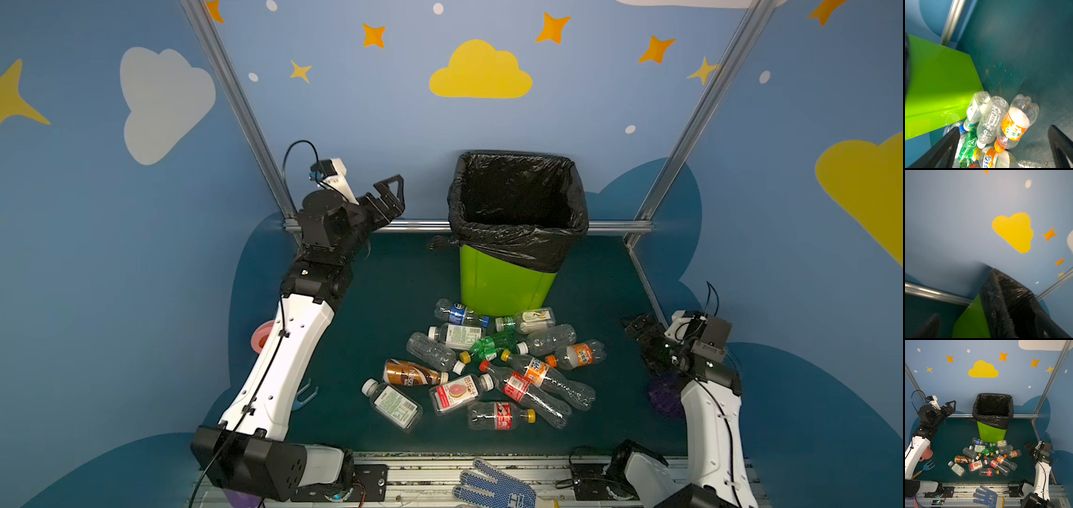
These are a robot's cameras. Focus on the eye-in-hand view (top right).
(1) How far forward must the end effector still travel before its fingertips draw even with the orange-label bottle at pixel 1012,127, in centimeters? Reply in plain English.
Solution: Projected onto the approach axis, the distance from the fingertips to the orange-label bottle at pixel 1012,127 comes to 7.5 cm.
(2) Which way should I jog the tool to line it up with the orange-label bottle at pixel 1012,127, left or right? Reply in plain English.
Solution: The side of the gripper that the orange-label bottle at pixel 1012,127 is on is the right.
